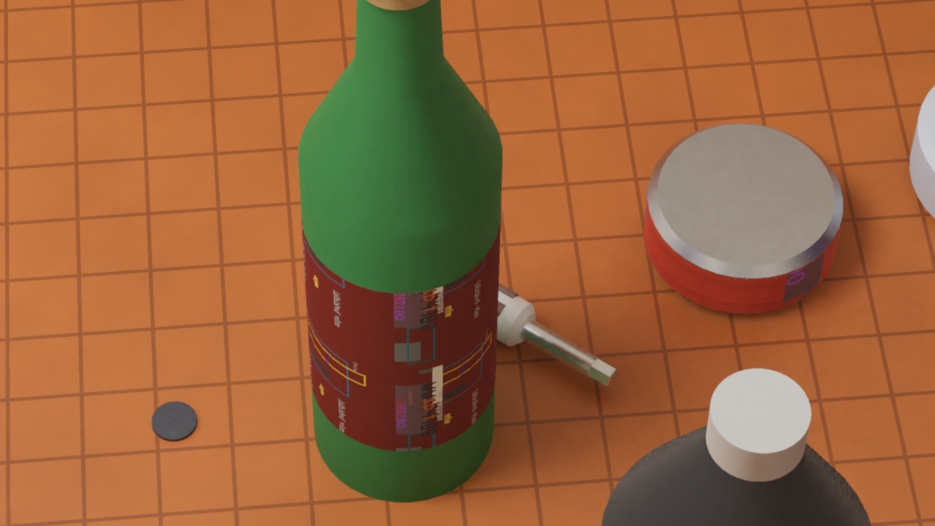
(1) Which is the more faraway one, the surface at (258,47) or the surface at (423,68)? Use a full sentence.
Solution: Between the surface at (258,47) and the surface at (423,68), the object deeper in the scene is the surface at (258,47).
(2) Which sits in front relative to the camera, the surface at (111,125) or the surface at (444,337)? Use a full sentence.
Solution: Of the surface at (444,337) and the surface at (111,125), the one nearer the lens is the surface at (444,337).
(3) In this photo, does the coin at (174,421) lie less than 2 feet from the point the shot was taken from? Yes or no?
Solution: no
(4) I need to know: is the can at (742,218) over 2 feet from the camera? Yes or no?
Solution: yes
